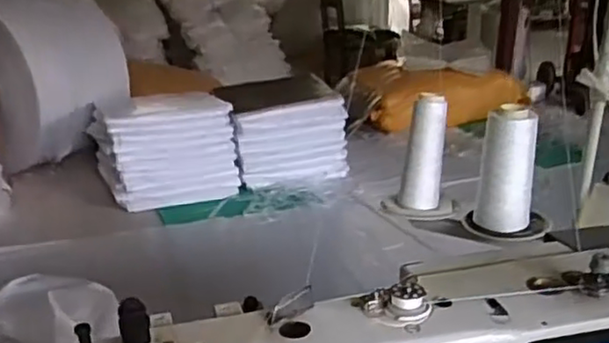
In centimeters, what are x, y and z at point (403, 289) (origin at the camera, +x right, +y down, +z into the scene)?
(7.4, 8.7, 46.2)

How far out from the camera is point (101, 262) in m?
2.684

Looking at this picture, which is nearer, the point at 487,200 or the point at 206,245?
the point at 487,200

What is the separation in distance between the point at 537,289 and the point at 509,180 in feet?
1.331

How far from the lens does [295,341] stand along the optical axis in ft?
1.402

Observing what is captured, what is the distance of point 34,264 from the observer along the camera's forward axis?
2616mm

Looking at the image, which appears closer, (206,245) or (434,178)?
(434,178)

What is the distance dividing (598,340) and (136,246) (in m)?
2.522

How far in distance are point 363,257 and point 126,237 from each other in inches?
40.61

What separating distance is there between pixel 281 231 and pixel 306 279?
0.545m

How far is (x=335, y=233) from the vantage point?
268.2 cm

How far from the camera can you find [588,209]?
33.10 inches

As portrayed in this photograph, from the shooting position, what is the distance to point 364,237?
2.712 meters

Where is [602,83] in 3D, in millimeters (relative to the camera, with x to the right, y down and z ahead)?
(373, -107, 802)

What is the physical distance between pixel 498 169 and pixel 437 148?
105mm

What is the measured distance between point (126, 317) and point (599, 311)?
34.3 cm

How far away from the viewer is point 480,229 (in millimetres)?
927

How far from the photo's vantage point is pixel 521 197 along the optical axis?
0.883 meters

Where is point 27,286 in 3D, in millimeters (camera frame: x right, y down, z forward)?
(-881, 375, 2094)

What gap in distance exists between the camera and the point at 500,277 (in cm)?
50.5
